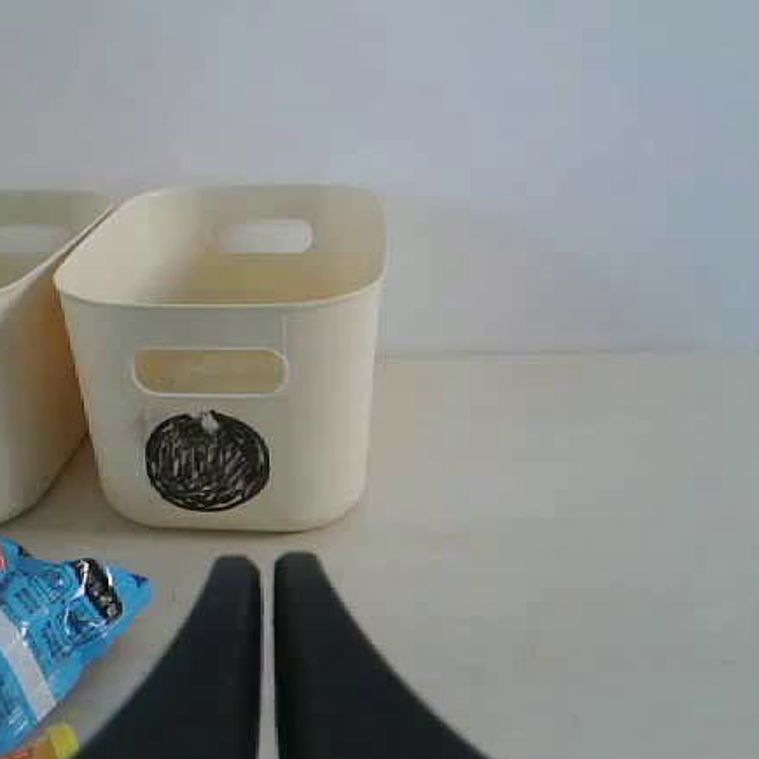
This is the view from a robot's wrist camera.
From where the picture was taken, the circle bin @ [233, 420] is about 0.446 m away.
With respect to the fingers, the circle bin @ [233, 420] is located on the left.
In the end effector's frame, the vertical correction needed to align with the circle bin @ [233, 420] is 0.102 m down.
